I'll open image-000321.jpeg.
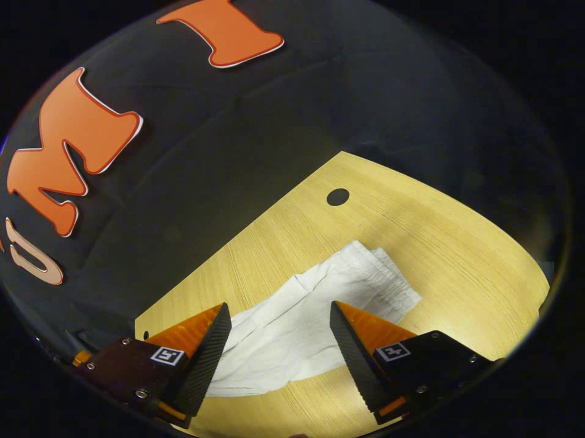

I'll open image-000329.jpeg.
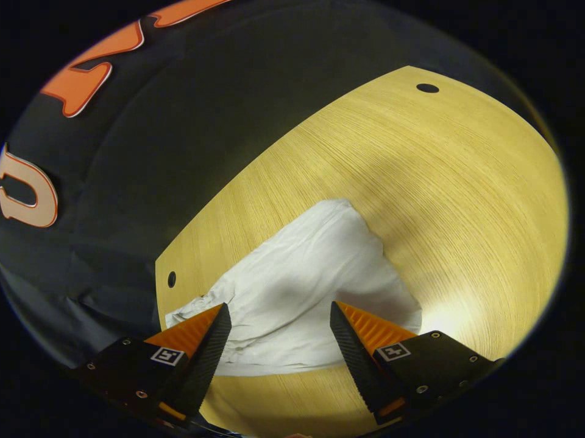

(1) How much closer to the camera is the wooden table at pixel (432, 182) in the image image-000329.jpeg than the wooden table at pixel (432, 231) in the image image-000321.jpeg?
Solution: 7.4cm
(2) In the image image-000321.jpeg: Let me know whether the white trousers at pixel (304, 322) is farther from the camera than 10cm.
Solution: yes
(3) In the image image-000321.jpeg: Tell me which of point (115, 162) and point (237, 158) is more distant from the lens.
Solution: point (237, 158)
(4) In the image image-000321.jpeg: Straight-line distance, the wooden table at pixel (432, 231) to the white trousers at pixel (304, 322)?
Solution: around 28.3cm
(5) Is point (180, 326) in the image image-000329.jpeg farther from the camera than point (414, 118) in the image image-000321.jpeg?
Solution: no
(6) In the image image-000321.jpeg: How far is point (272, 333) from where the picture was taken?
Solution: around 28.6cm
